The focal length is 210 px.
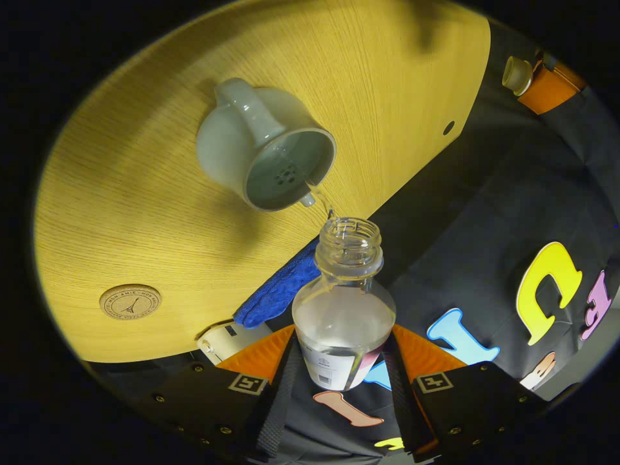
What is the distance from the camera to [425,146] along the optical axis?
375 mm

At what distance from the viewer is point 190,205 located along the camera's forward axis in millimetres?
180

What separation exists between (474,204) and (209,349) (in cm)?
73.1

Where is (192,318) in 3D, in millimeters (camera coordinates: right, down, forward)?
(-246, 190, 332)

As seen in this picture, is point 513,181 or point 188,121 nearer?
point 188,121

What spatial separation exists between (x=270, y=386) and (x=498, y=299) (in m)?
0.554

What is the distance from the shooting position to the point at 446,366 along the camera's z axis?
6.5cm

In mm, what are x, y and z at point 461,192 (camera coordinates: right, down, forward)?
(378, -122, 411)

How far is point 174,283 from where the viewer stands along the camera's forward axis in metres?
0.242

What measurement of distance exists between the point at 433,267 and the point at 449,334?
8.04 inches

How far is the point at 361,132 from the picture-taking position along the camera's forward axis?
0.243 meters

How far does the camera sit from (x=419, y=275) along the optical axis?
1.369 ft

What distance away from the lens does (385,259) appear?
45.4cm

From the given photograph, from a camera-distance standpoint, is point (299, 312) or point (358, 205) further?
point (358, 205)

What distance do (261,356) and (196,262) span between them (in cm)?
19.7

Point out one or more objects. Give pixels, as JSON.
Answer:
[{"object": "small pale lid", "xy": [516, 74]}, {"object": "wooden table", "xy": [139, 219]}, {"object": "open teapot", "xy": [265, 148]}]

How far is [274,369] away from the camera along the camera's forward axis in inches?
3.29

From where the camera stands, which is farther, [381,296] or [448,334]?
[448,334]
